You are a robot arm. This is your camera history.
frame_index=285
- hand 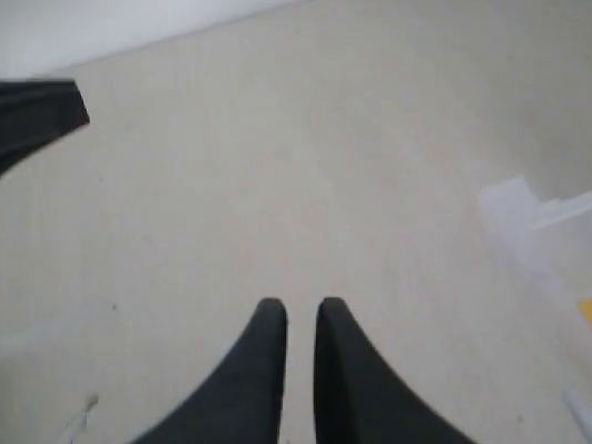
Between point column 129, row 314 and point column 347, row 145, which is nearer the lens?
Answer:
Pretty sure it's point column 129, row 314.
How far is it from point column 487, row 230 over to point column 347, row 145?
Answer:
Straight line: 0.165 m.
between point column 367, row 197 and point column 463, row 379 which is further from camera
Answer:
Point column 367, row 197 sits farther back.
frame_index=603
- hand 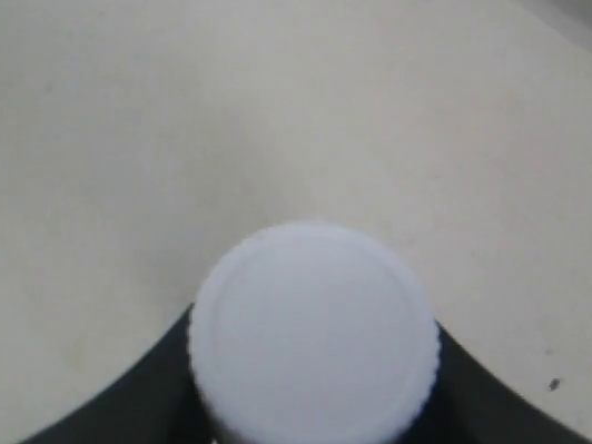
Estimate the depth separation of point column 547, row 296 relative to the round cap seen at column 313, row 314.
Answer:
That's about 0.077 m.
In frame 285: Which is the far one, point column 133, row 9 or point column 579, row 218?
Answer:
I'd go with point column 133, row 9.
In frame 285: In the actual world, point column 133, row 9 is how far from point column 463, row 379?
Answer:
I'd say 0.569 m.
